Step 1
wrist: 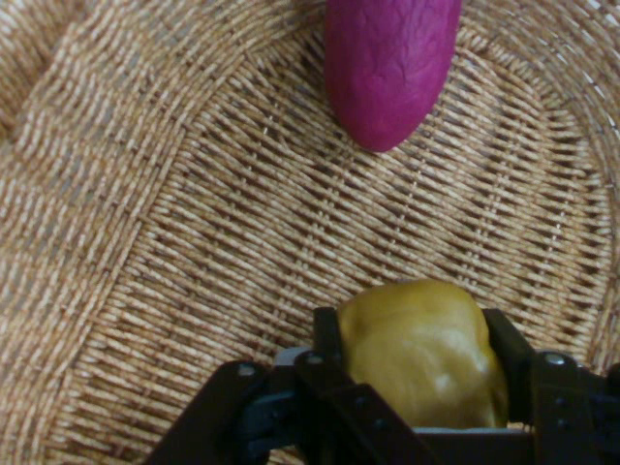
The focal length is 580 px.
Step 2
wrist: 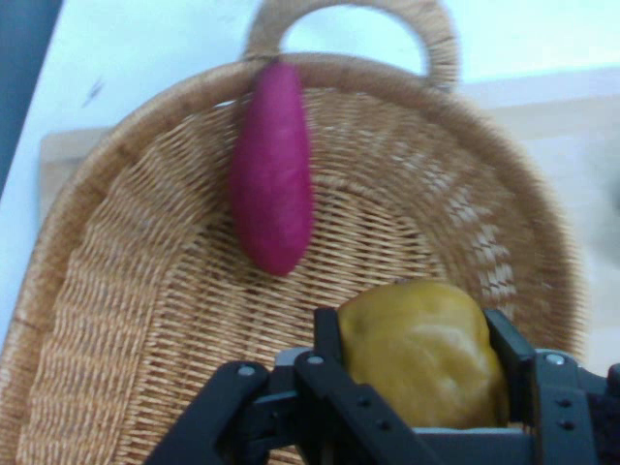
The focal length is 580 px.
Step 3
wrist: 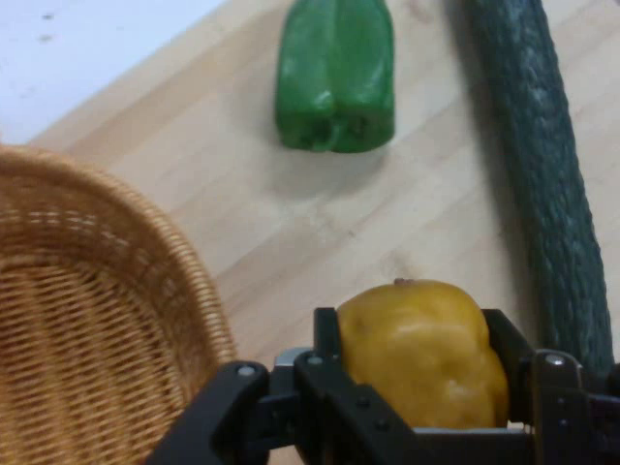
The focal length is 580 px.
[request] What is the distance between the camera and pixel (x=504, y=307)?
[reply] Approx. 32.2 cm.
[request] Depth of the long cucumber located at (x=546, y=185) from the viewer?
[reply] Approx. 30.9 cm.
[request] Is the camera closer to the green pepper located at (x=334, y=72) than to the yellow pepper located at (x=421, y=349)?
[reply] No.
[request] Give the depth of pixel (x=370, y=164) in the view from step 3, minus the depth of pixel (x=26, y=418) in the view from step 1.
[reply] 14.2 cm.
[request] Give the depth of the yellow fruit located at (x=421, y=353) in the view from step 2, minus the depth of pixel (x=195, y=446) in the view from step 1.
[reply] 4.3 cm.
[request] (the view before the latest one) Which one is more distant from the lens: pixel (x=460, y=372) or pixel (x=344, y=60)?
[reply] Pixel (x=344, y=60).
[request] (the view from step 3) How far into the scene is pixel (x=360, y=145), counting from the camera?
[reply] Approx. 32.7 cm.
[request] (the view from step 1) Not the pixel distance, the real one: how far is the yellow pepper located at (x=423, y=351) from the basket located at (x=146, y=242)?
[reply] Approx. 11.6 cm.
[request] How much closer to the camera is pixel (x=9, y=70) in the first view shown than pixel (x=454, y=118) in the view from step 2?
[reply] 14.0 cm.
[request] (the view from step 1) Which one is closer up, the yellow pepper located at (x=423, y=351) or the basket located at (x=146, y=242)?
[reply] The yellow pepper.
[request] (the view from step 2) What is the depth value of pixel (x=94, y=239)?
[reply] Approx. 31.4 cm.
